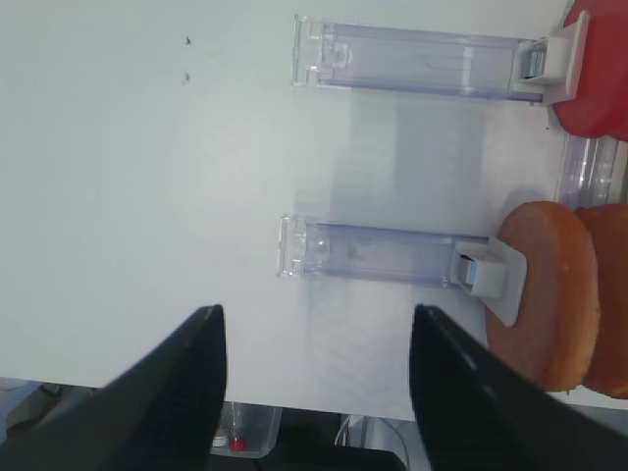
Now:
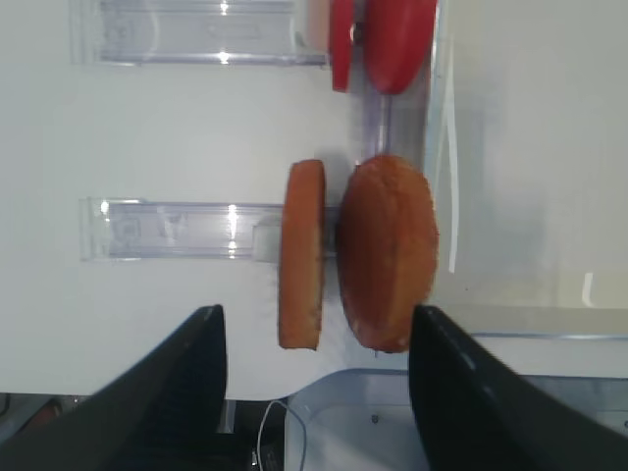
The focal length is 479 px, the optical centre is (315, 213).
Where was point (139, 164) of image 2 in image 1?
[338, 186]
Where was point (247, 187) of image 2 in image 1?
[442, 215]
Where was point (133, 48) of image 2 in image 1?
[347, 73]
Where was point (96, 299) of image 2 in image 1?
[281, 313]
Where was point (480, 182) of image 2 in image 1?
out of view
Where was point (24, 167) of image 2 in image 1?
[225, 181]
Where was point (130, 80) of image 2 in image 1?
[340, 105]
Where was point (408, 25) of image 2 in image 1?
out of view
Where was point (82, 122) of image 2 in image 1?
[288, 142]
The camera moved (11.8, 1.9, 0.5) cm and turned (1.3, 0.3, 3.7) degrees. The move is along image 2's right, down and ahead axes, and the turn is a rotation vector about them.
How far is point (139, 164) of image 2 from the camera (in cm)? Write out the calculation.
In image 1: (338, 186)
Lens distortion: small
Without the rotation = (338, 186) rotated by (-1.3, -0.3, -3.7) degrees = (334, 196)
Parallax in x = 334 - 139 = 195 px
Pixels from centre = 334 - 315 = 19 px
Depth = (focal length * move right - pixels from centre * move ahead) / parallax = (479 * 11.8 - 19 * 0.5) / 195 = (5652.2 - 9.5) / 195 = 5642.7 / 195 = 28.9 cm
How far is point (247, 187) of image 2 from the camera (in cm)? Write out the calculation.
In image 1: (442, 215)
Lens distortion: small
Without the rotation = (442, 215) rotated by (-1.3, -0.3, -3.7) degrees = (440, 218)
Parallax in x = 440 - 247 = 193 px
Pixels from centre = 440 - 315 = 125 px
Depth = (focal length * move right - pixels from centre * move ahead) / parallax = (479 * 11.8 - 125 * 0.5) / 193 = (5652.2 - 62.5) / 193 = 5589.7 / 193 = 29.0 cm
